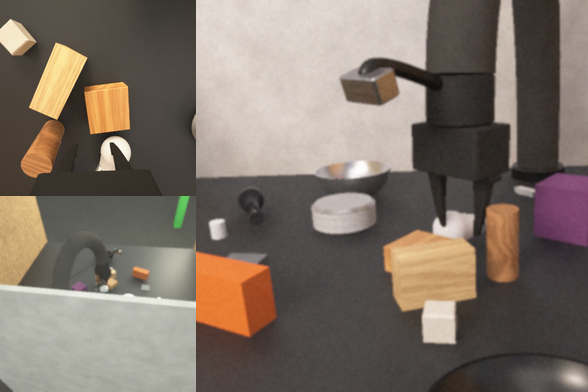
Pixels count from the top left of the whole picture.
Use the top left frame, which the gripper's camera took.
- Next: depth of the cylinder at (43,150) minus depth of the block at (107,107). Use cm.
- Close to -2.9 centimeters.
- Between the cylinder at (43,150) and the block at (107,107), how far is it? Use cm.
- ~8.3 centimeters
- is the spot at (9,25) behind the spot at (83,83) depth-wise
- no
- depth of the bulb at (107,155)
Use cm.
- Its depth is about 17.9 centimeters.
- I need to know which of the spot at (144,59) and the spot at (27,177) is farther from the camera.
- It's the spot at (27,177).
